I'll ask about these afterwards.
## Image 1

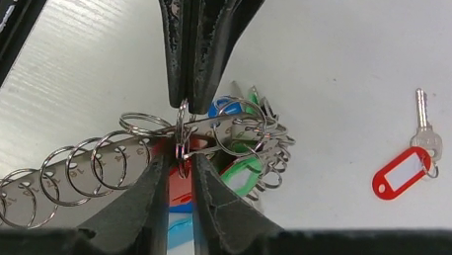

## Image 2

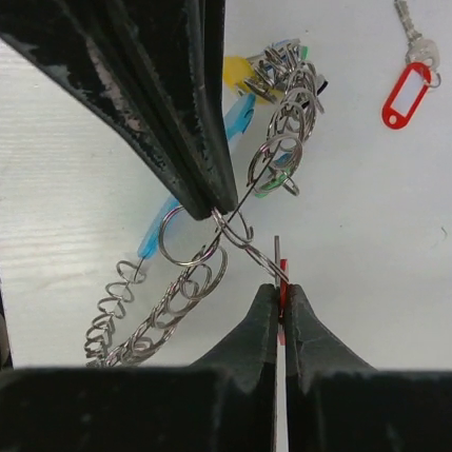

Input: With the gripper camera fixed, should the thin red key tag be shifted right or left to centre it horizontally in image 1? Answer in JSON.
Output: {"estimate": "left"}
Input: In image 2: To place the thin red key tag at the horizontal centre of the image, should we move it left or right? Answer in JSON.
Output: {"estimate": "left"}
